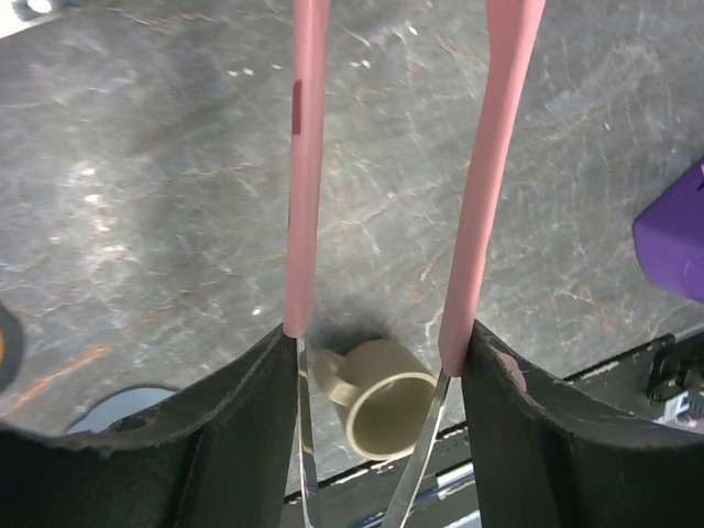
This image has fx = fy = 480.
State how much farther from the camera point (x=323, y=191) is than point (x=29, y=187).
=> ~4.8 cm
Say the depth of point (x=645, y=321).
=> ~42.9 cm
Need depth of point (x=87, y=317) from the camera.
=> ~25.4 cm
